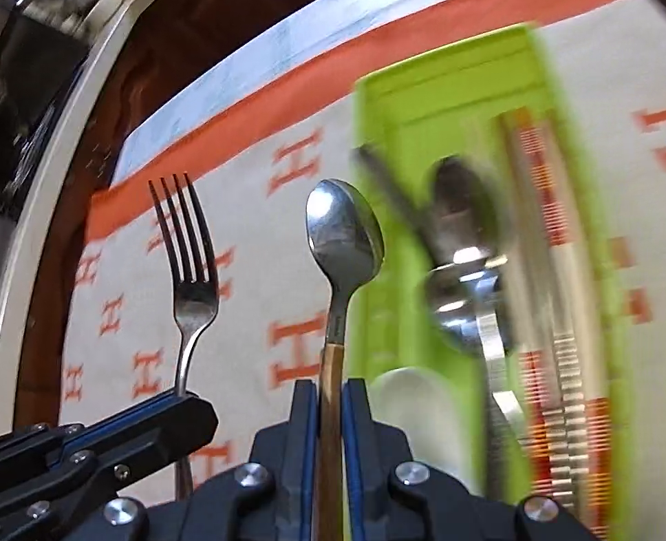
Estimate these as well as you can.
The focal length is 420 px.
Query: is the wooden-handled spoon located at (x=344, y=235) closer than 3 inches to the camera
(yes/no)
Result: No.
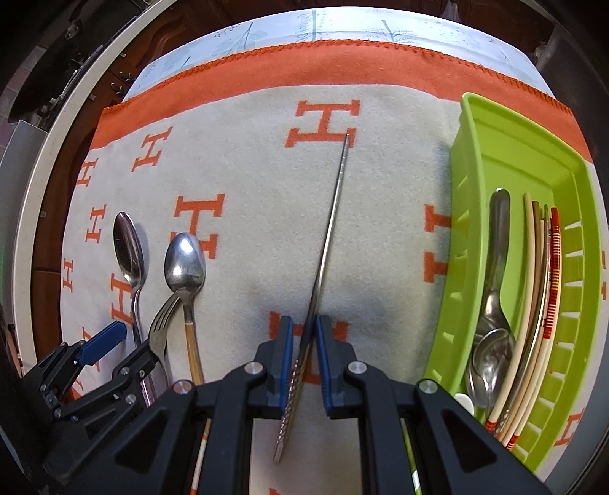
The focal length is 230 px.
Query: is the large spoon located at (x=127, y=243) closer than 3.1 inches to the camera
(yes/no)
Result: No.
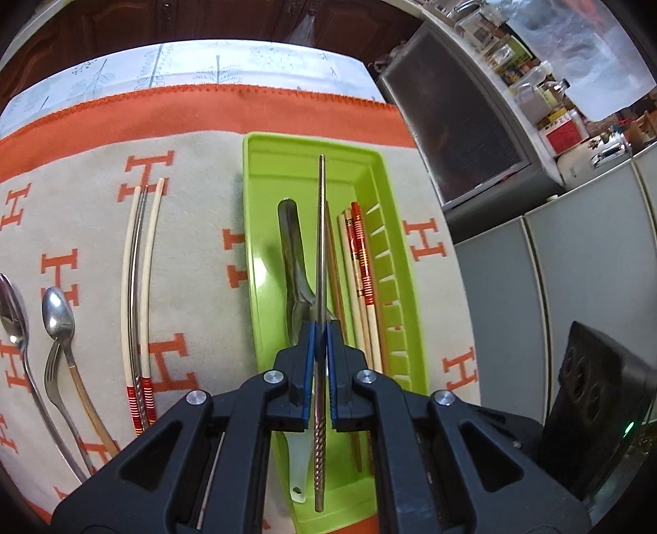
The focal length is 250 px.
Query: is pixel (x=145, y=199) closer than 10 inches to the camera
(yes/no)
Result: Yes.
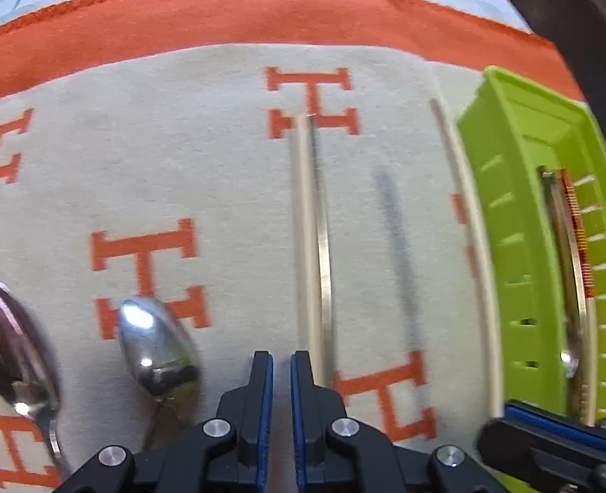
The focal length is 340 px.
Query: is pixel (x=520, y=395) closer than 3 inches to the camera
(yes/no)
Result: No.
